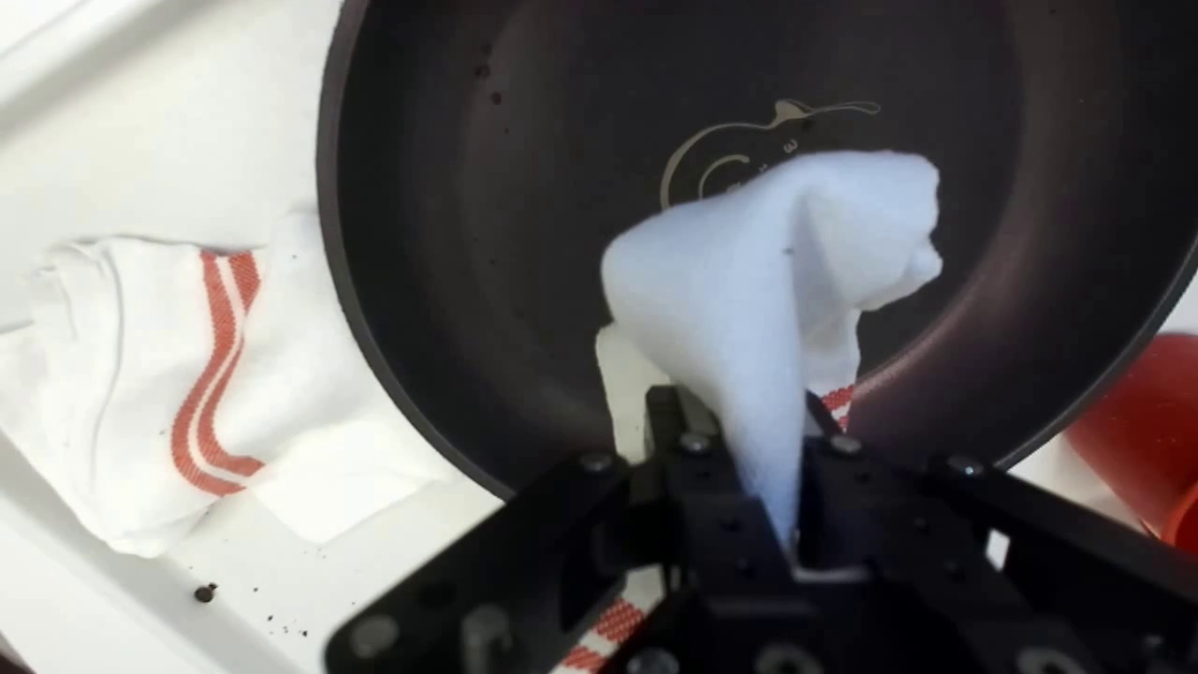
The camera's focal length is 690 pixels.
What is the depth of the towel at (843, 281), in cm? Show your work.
Real size: about 6.0 cm
Edge pixels: (697, 395), (938, 209)
Apparent size = sqrt((938 - 697)^2 + (395 - 209)^2) = 304 px
Depth = focal length * real size / apparent size = 690 * 6.0 / 304 = 13.6 cm
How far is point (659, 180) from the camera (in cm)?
28.9
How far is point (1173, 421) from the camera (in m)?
0.287
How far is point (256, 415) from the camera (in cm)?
28.5
